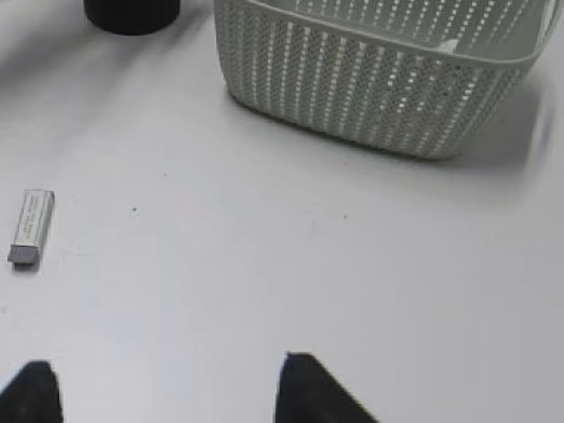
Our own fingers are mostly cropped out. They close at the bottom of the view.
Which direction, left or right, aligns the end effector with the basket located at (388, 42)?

right

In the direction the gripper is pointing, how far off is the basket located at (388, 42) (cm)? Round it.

32

